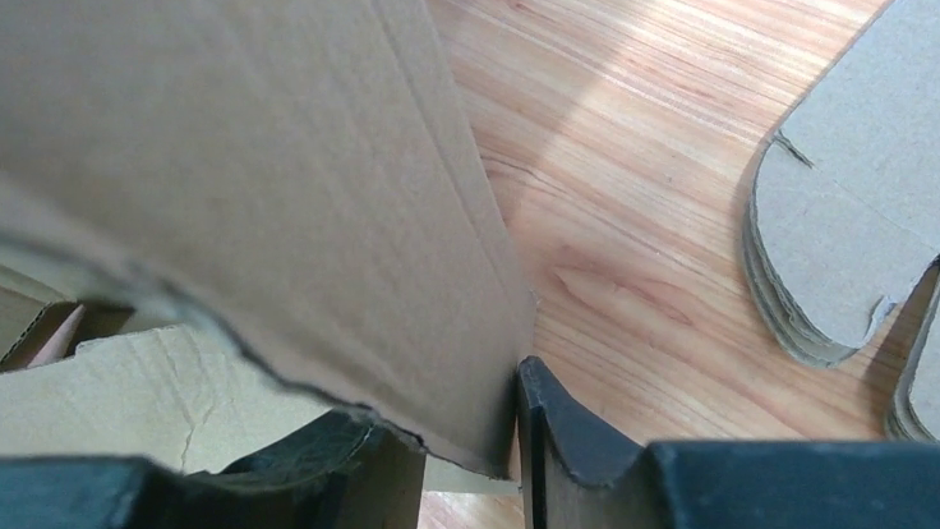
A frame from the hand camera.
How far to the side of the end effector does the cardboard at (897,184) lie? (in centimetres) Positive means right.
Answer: 12.6
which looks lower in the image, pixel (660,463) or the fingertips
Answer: pixel (660,463)
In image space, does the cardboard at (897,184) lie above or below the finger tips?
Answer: above
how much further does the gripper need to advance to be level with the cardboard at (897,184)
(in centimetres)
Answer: 4.9
